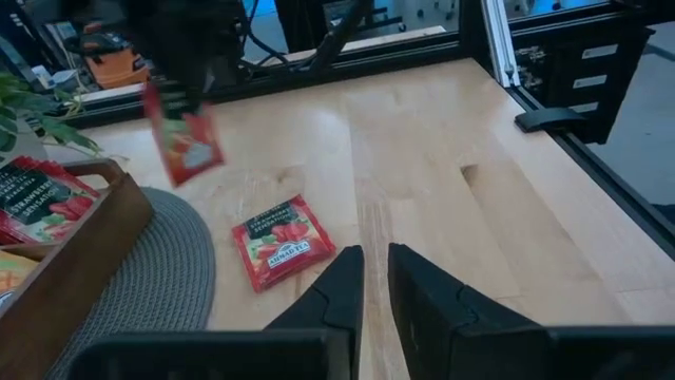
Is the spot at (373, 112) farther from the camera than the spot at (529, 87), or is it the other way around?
spot at (529, 87)
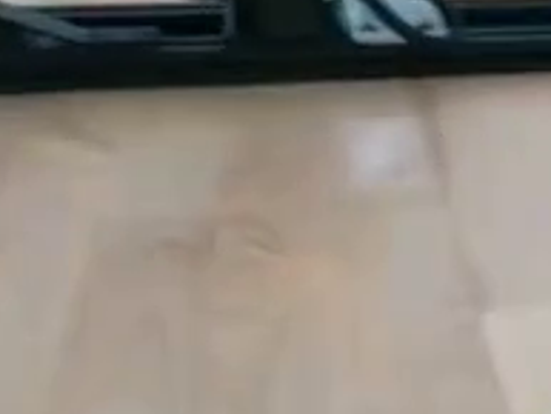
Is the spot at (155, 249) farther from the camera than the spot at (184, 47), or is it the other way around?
spot at (184, 47)
